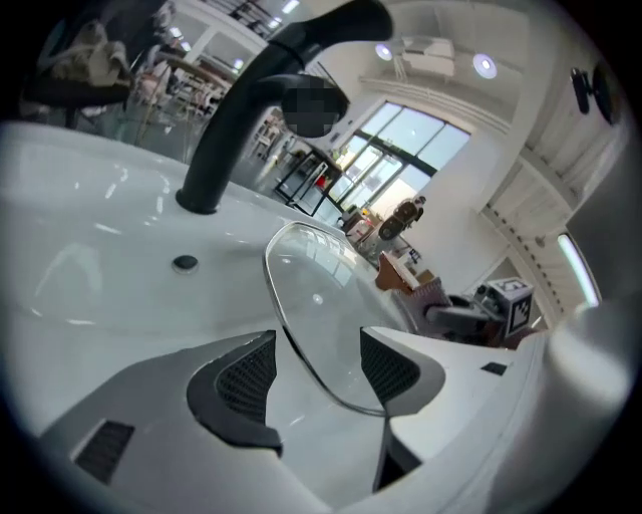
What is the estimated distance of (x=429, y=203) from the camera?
2.900m

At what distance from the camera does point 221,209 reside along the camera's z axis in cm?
14.9

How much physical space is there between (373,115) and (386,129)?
97.0 cm

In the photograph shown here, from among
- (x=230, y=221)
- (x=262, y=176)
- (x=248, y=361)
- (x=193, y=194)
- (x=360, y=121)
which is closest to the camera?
(x=248, y=361)

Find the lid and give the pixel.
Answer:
(321, 301)

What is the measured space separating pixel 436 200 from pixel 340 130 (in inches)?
168.24

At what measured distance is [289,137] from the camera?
291.7cm

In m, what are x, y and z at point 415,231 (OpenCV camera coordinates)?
(2.254, -0.493, 3.064)

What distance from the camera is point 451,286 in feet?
8.207

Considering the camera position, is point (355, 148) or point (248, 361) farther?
point (355, 148)

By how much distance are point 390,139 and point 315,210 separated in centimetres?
421.3

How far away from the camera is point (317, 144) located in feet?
17.139

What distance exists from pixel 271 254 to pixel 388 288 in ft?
0.498

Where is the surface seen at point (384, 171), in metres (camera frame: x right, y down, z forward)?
(1.997, -2.399, 3.900)

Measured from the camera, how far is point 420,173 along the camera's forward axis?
3.257 meters

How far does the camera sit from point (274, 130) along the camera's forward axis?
207.3 centimetres

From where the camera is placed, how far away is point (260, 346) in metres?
0.081

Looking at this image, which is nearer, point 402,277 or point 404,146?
point 402,277
